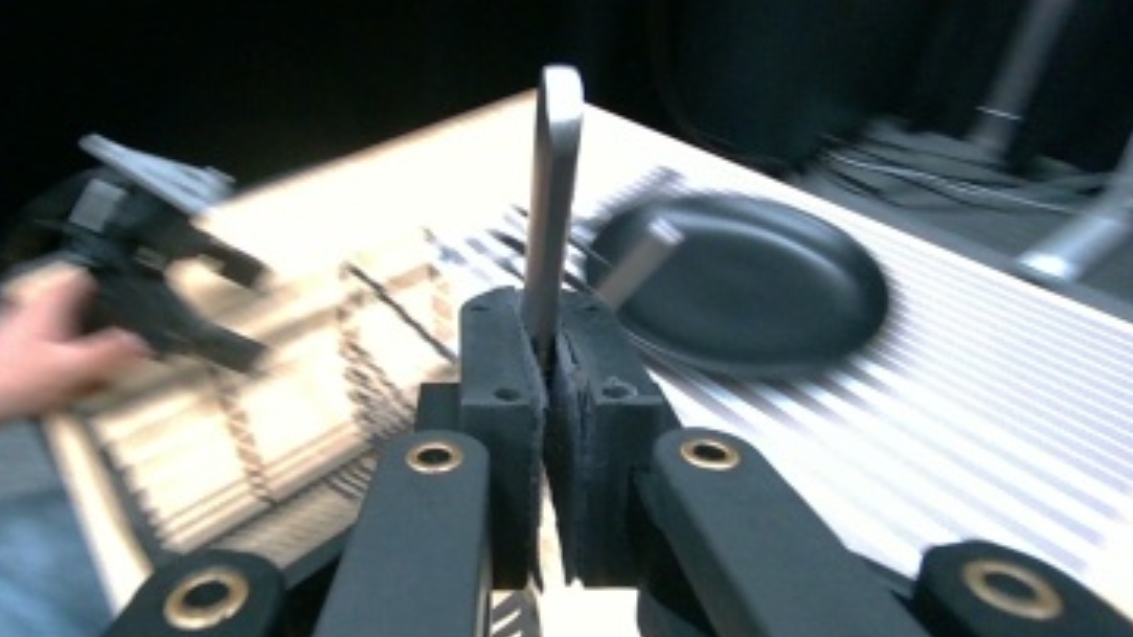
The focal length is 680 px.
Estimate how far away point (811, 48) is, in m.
1.60
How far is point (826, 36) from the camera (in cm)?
162.7
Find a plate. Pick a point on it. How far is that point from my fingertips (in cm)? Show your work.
Where the fingertips would meet: at (526, 334), depth ~ 11.2 cm
Plate: at (764, 302), depth ~ 47.9 cm
Forward = object depth - fingertip depth = 47.9 - 11.2 = 36.7 cm
Right of the fingertips ~ 19.6 cm
Down from the fingertips ~ -0.1 cm
Distance = sqrt(forward**2 + right**2 + down**2) = sqrt(36.7**2 + 19.6**2 + (-0.1)**2) = 41.6 cm
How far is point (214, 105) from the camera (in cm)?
137.8
